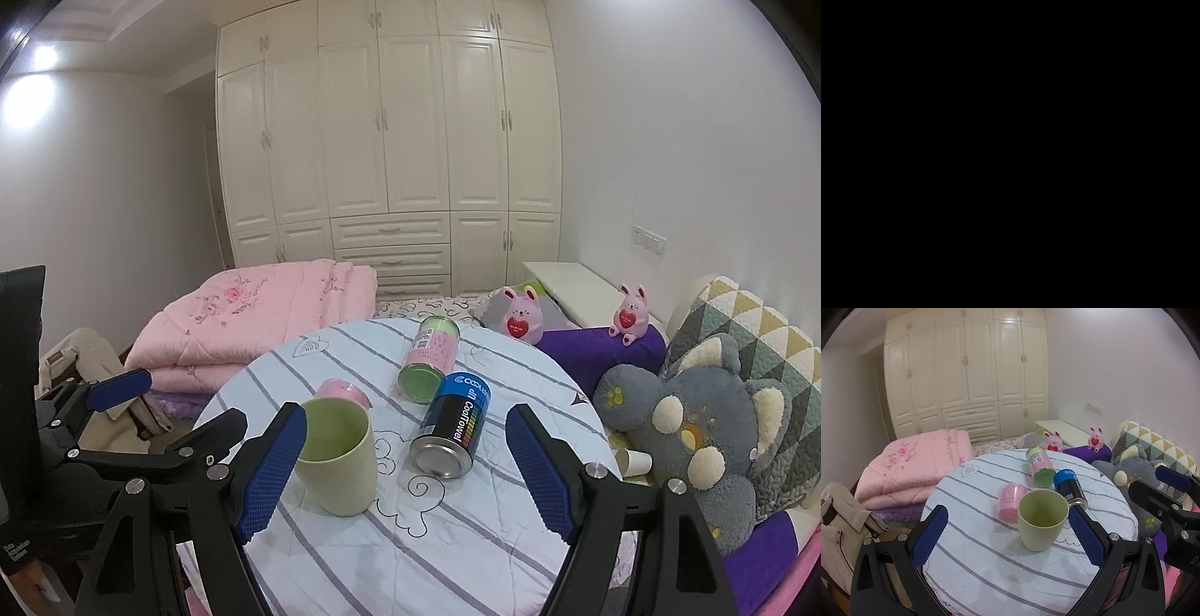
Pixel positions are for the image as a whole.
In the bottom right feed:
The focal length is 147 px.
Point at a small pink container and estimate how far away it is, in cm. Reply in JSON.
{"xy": [1010, 502], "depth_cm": 28.5}
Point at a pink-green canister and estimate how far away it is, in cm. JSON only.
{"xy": [1039, 466], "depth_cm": 37.8}
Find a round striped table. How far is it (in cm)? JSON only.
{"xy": [974, 556], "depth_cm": 22.7}
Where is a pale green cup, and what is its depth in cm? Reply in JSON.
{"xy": [1042, 520], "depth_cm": 25.9}
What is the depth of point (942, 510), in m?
0.10
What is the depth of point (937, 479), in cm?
79.2
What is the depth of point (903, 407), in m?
1.55
